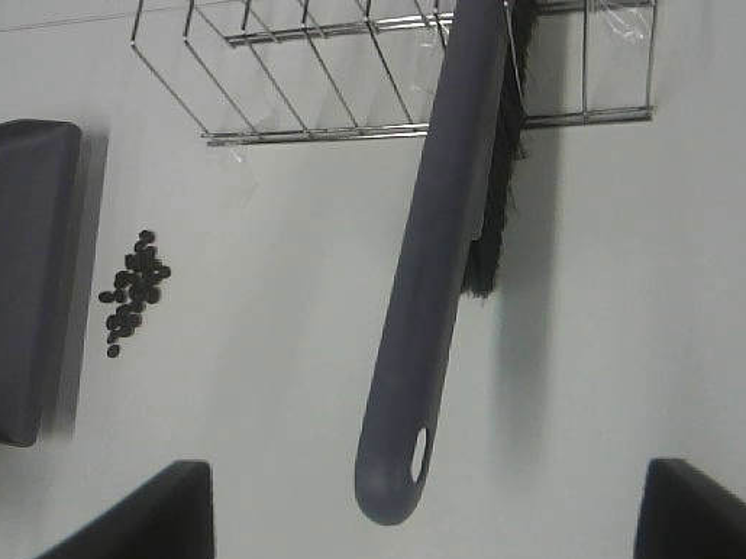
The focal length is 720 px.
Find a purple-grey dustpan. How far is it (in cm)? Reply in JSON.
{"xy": [13, 277], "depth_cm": 52.0}
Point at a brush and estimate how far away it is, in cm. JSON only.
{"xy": [426, 290], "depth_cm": 30.8}
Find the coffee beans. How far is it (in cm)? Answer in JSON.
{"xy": [138, 290], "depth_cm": 49.4}
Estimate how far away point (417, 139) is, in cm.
47.5
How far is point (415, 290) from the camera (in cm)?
30.7
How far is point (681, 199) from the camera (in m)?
0.419
